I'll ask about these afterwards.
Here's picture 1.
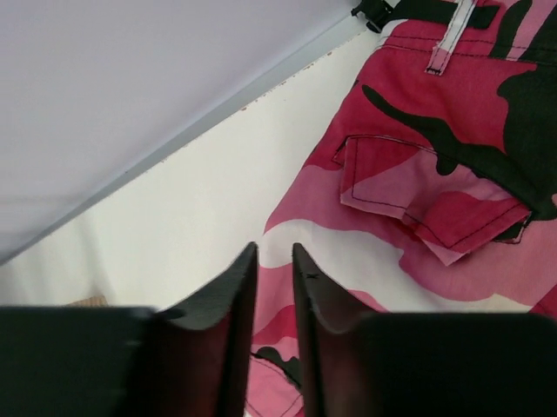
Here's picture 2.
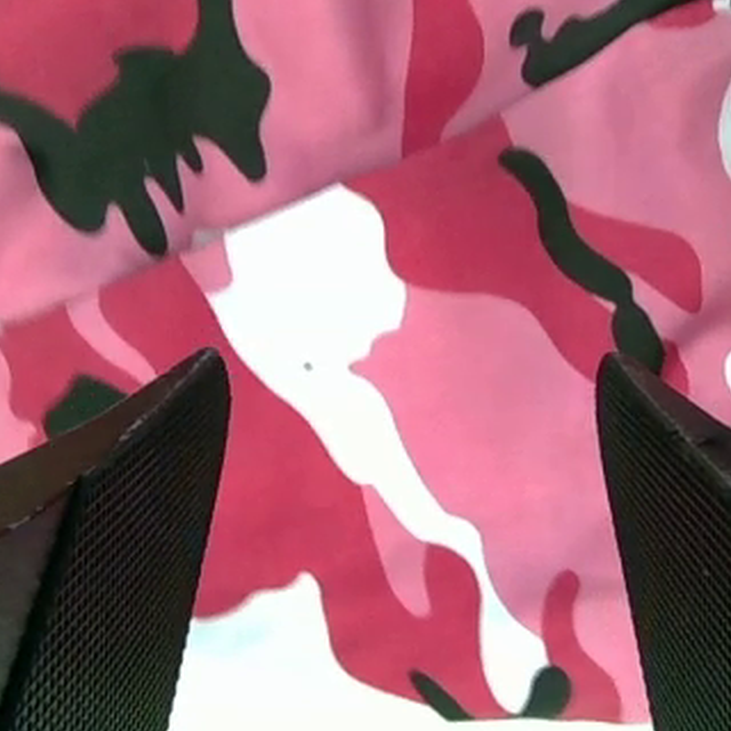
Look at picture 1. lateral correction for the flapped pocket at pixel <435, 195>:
Right: 101 mm
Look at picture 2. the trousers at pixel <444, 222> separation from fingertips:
132 mm
